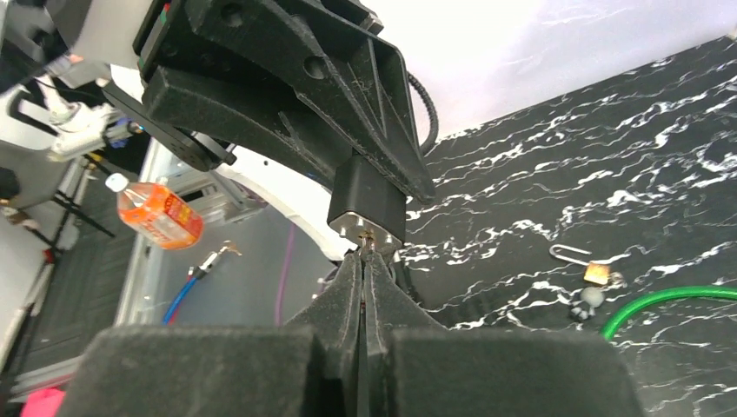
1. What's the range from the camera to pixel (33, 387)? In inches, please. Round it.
67
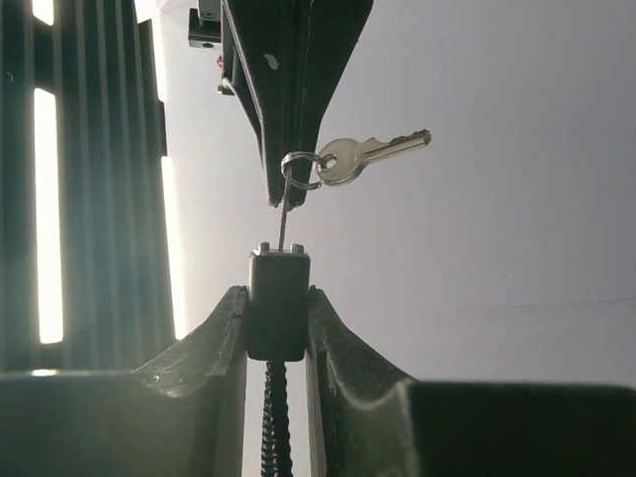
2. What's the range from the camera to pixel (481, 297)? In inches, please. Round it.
28
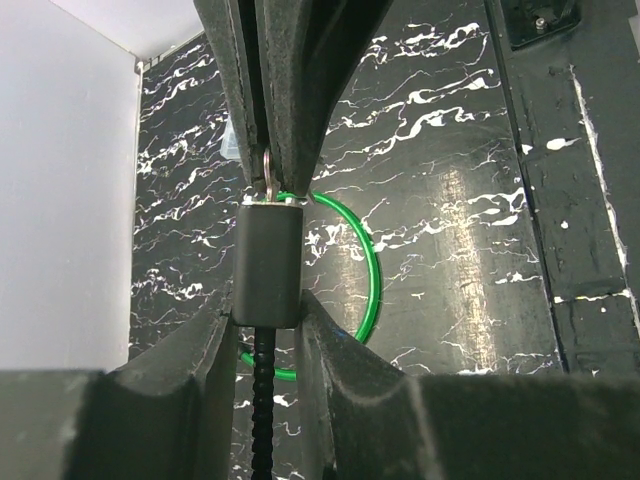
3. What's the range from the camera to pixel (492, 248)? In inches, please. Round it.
20
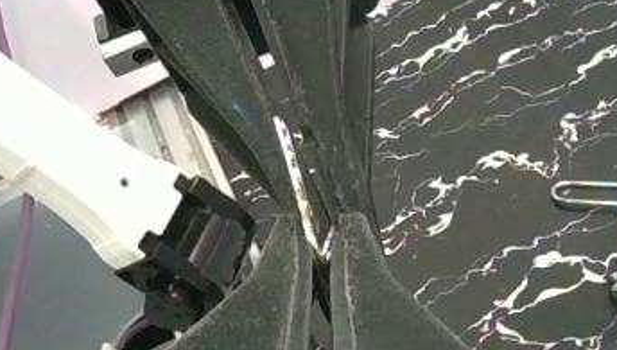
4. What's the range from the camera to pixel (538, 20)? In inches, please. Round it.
29
